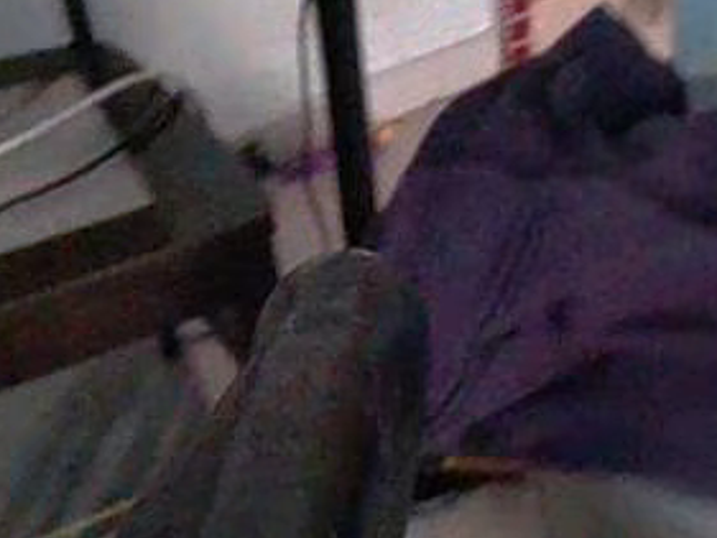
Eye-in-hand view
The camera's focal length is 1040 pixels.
Question: Estimate the camera's range to pixel (294, 365).
Answer: ~0.077 m

Question: Calculate the distance from pixel (67, 144) to pixel (654, 192).
Answer: ~0.605 m

Question: Pixel (39, 210) is how far from the camera?
Answer: ~0.812 m

Question: Calculate the distance from pixel (294, 365) to pixel (317, 327).
Answer: ~0.006 m

Question: Checking: how far is pixel (317, 327) from my camera right now?
Answer: ~0.083 m

Question: How much extra depth does pixel (19, 523) have over pixel (67, 144)?
Answer: ~0.259 m

Question: How far is pixel (680, 490) away from pixel (19, 523)?
Answer: ~0.969 m

Question: Please tell me the depth of pixel (654, 192) as seen from the camera.
Answer: ~0.404 m

